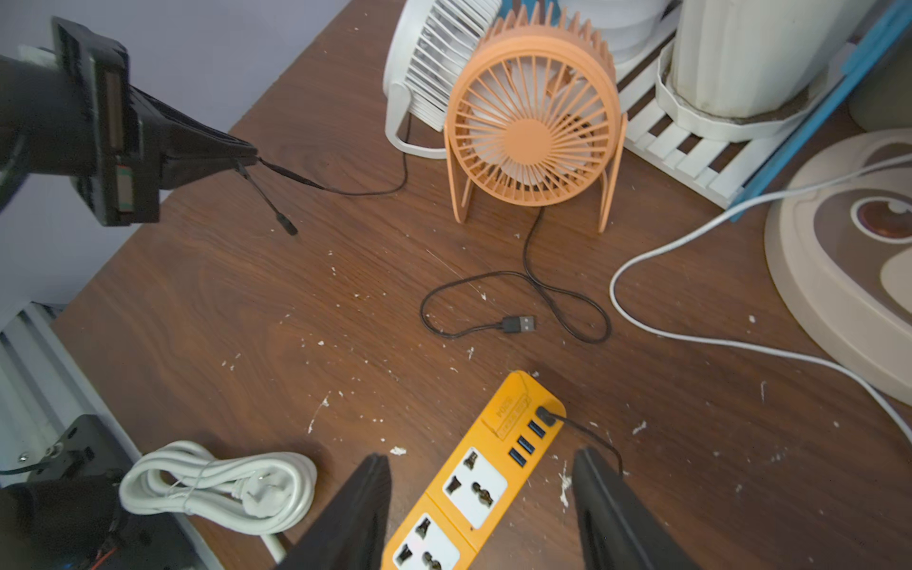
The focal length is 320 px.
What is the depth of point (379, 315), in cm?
30.9
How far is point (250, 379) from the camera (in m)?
0.314
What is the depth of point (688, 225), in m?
0.282
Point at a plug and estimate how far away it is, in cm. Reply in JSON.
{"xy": [514, 323], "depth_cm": 27.2}
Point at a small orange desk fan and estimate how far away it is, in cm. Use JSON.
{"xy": [536, 121], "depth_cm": 23.5}
